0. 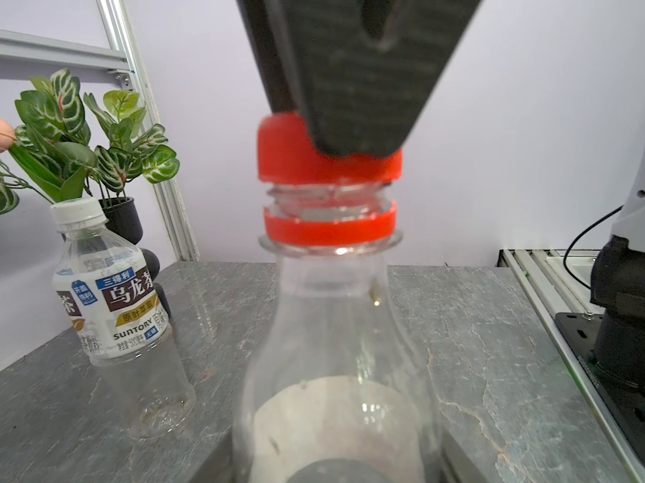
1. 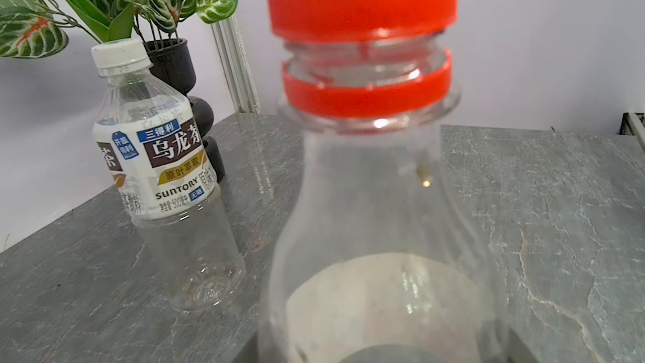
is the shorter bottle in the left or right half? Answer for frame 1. Left
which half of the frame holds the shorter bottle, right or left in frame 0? Left
